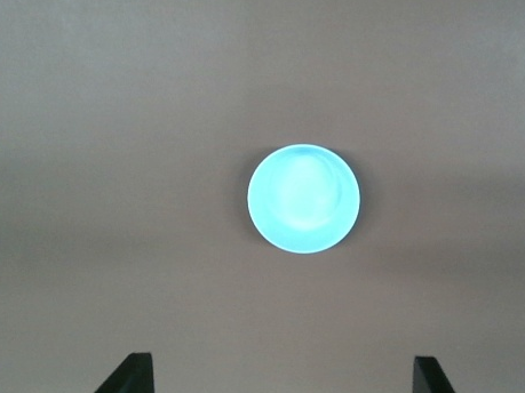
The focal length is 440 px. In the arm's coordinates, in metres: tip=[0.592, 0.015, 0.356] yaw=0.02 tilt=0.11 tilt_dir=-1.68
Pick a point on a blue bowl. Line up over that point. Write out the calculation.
Blue bowl: pixel (303, 199)
Going straight down, the gripper lands at: (307, 186)
Error right in the picture ~ -0.004 m
Error up in the picture ~ -0.015 m
Picture right, in the arm's axes = (cos(yaw), sin(yaw)) = (cos(0.02), sin(0.02)) = (1.000, 0.020)
Picture up, in the arm's axes = (-sin(yaw), cos(yaw)) = (-0.020, 1.000)
Move = error right * picture right + error up * picture up = -0.004 * (1.000, 0.020) + (-0.015) * (-0.020, 1.000) = (-0.004, -0.015) m
Target = tip + move = (0.592, 0.015) + (-0.004, -0.015) = (0.588, 0.000) m
Distance to move = sqrt((-0.004)**2 + (-0.015)**2) = 0.016 m
Lined up already (within 0.02 m)? 0.016 < 0.02, so yes
